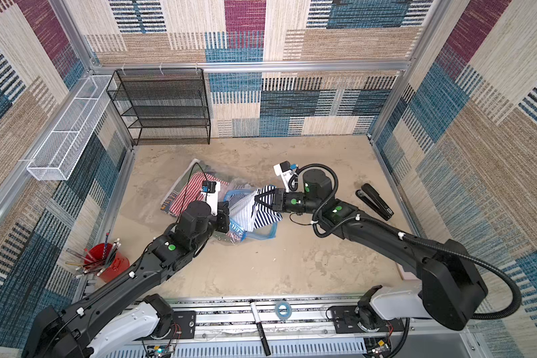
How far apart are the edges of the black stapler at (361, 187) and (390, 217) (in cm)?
14.6
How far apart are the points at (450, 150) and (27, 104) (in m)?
1.247
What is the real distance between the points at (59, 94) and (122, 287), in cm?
65.7
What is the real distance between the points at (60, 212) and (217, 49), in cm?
75.1
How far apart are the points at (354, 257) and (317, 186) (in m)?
0.417
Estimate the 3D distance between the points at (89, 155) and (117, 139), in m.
0.243
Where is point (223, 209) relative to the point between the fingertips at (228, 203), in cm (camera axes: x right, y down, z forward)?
-0.7, 0.2, -9.9
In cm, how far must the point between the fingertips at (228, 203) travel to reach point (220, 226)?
10.4
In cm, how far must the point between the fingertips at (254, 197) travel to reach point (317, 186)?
21.6
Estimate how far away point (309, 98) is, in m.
1.112
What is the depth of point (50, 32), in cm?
76.5
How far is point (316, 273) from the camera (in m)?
0.845
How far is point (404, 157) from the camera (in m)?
1.051
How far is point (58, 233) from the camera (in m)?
0.784
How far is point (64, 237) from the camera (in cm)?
81.2
